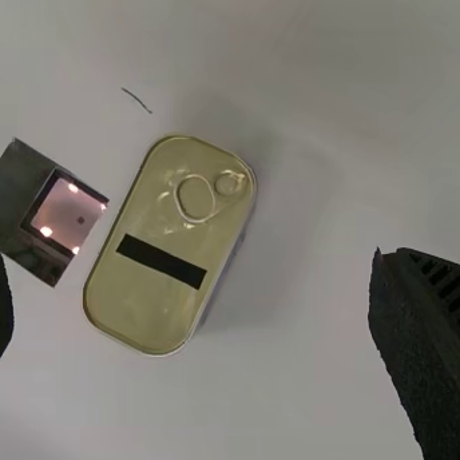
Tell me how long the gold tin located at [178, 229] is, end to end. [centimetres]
10.0cm.

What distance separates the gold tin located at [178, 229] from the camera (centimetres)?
24.7cm.

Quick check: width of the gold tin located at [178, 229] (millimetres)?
55mm.

